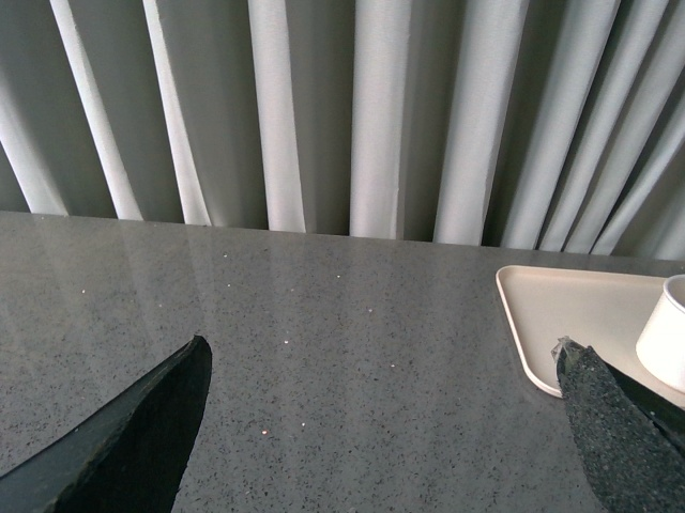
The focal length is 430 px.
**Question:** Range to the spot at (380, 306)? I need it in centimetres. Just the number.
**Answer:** 51.8

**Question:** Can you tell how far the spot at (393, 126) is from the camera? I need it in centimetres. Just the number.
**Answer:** 55.3

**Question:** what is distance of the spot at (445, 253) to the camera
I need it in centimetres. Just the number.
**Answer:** 63.2

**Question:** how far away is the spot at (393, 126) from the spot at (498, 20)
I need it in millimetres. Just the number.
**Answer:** 164

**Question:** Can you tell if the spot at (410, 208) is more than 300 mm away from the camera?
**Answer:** yes

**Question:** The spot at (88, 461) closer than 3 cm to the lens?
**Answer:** no

